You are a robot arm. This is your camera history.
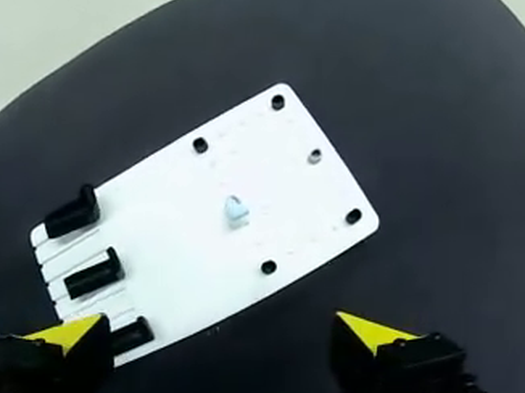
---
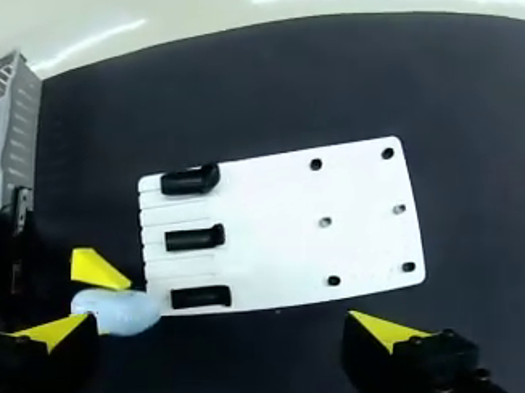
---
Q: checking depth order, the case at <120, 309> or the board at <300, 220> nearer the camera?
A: The case.
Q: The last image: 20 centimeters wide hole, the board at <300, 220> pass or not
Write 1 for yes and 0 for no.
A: 1
